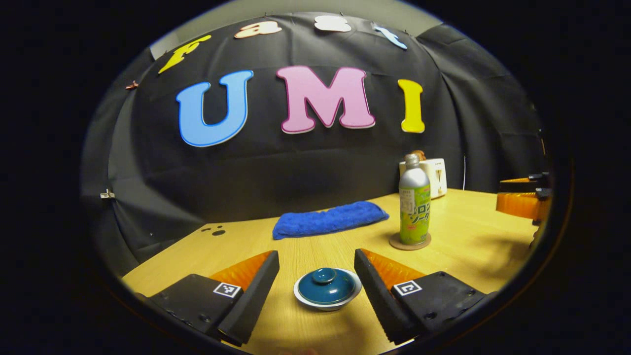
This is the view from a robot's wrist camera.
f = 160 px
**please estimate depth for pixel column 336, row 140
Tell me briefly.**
Its depth is about 58.6 centimetres.

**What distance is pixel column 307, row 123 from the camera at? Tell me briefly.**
54.2 centimetres or so.

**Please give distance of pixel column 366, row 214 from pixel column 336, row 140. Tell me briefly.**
My estimate is 32.7 centimetres.

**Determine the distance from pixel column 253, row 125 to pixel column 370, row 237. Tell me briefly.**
They're about 54.6 centimetres apart.

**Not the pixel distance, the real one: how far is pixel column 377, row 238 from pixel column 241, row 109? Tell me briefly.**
They're about 62.4 centimetres apart.

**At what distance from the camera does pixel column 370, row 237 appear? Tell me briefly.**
34.1 centimetres from the camera.

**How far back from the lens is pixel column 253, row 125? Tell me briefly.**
Roughly 50.5 centimetres from the viewpoint.

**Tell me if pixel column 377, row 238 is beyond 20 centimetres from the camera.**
Yes.

